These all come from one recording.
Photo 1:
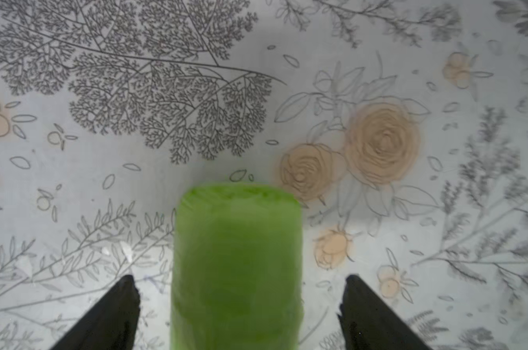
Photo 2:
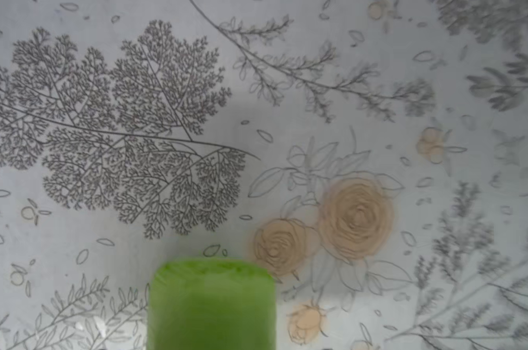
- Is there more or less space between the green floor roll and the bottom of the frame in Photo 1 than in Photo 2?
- more
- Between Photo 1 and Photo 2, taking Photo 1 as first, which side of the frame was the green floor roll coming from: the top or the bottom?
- the top
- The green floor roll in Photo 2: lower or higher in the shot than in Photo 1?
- lower
